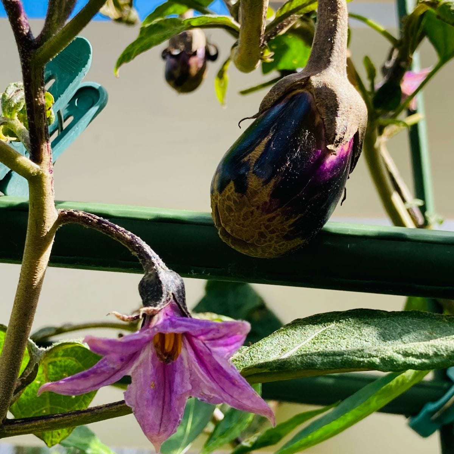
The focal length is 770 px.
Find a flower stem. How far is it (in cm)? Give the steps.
Pixel: (115, 234)
Endpoints: (60, 209), (165, 265)
Size in pixels = sqrt((165 - 60)**2 + (265 - 209)**2) = 119 px
True size ~ 2.2 cm
Depth = focal length * true size / size in pixels = 770 * 2.2 / 119 = 14.2 cm
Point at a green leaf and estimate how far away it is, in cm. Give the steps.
Pixel: (168, 31)
Endpoints: (118, 56), (230, 17)
Size in pixels = sqrt((230 - 118)**2 + (56 - 17)**2) = 119 px
True size ~ 3.4 cm
Depth = focal length * true size / size in pixels = 770 * 3.4 / 119 = 22.0 cm
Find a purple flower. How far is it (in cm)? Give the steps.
Pixel: (169, 370)
Endpoints: (40, 388), (234, 368)
Size in pixels = sqrt((234 - 40)**2 + (388 - 368)**2) = 195 px
True size ~ 3.7 cm
Depth = focal length * true size / size in pixels = 770 * 3.7 / 195 = 14.6 cm
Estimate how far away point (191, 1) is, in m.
0.25
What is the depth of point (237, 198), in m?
0.16
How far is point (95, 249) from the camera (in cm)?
17.3
